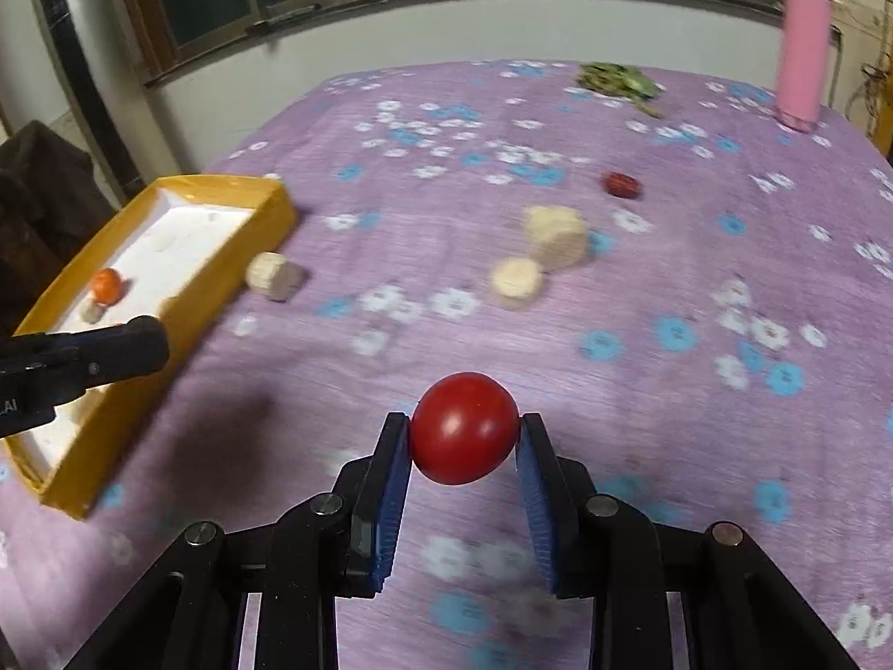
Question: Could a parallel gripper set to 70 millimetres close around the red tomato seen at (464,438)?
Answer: yep

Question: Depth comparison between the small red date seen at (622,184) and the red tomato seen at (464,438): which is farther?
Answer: the small red date

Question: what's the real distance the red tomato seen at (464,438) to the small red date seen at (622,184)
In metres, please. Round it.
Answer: 0.25 metres

